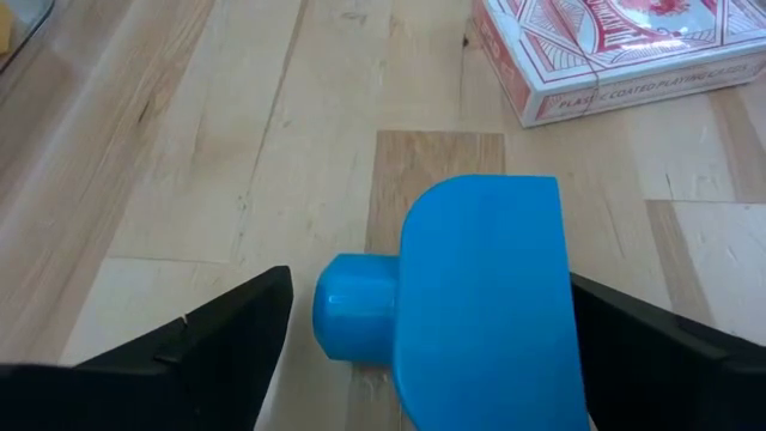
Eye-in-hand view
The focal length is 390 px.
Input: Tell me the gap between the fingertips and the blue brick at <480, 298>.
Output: The blue brick at <480, 298> is located 1.1 inches from the end effector's fingertips.
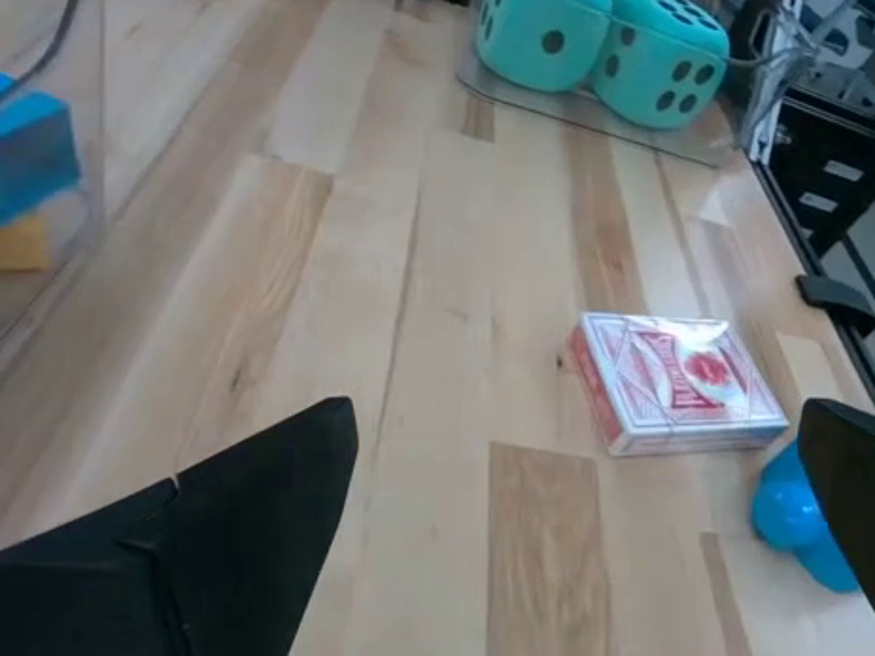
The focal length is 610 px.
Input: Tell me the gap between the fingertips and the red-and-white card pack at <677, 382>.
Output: The red-and-white card pack at <677, 382> is located 7.0 inches from the end effector's fingertips.
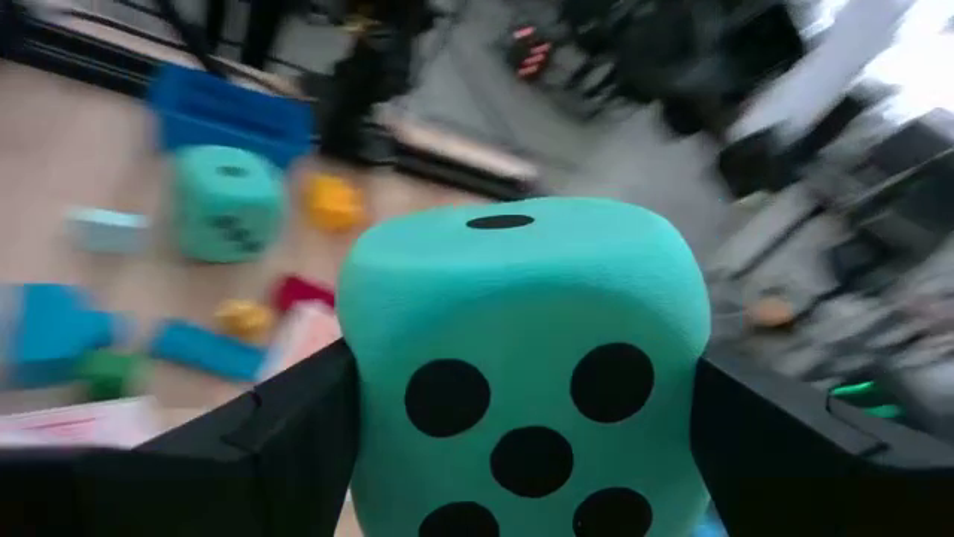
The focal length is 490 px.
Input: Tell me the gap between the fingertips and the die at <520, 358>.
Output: The die at <520, 358> is located 0.9 inches from the end effector's fingertips.
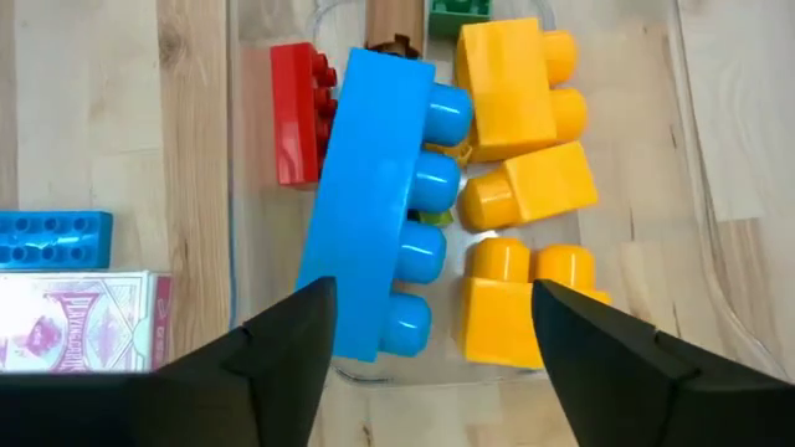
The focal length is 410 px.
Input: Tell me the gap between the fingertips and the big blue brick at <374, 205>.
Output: The big blue brick at <374, 205> is located 2.6 inches from the end effector's fingertips.
